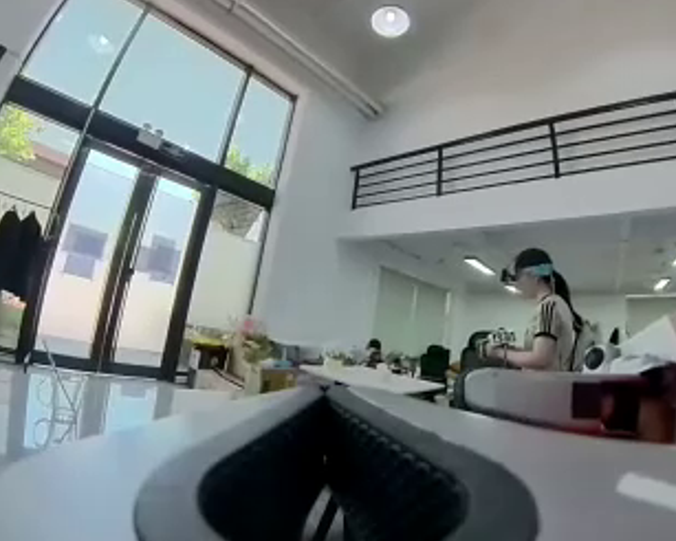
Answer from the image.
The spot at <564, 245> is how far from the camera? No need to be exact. It's about 4.2m away.
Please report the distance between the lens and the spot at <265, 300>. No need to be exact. The camera is 4.3m from the spot at <265, 300>.
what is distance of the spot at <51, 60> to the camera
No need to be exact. It's 2.4m away.
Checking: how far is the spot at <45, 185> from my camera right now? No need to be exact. 2.5m.
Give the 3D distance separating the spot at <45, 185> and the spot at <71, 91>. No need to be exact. Straight line: 1.1m.
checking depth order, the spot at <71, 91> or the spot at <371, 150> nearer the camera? The spot at <71, 91>, I think.
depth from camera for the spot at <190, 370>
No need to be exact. Estimated at 3.7m.
